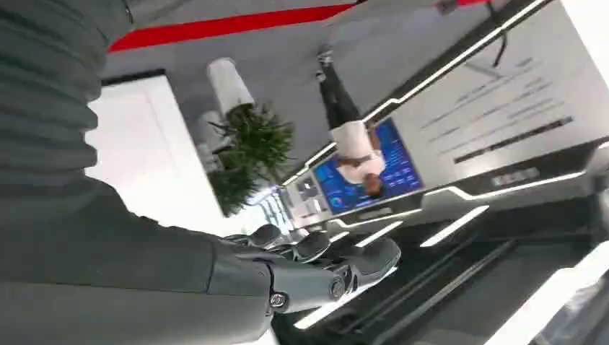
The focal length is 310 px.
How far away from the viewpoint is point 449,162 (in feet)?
16.300

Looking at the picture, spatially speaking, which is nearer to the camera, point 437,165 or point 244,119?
point 244,119

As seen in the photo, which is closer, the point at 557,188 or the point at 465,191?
the point at 557,188

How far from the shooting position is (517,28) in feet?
12.459

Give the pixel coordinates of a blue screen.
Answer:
(333,188)

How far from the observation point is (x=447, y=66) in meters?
4.600

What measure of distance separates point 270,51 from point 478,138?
3.344 metres

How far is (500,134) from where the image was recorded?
4.187 metres

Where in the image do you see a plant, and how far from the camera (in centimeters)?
(247, 154), 252.5 centimeters

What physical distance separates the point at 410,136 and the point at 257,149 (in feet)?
12.544

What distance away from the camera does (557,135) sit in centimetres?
361.5

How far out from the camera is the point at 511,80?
3945 mm

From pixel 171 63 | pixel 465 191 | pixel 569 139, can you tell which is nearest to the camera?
pixel 171 63

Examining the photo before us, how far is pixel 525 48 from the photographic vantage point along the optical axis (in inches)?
147.78

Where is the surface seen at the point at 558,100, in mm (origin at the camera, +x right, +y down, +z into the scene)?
(2923, -826, 3551)

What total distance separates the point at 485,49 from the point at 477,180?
183.0 cm

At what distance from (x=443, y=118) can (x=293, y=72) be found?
9.418 feet

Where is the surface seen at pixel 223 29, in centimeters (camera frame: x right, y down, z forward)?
(-22.1, -39.1, 85.0)

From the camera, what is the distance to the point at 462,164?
477.4 centimetres
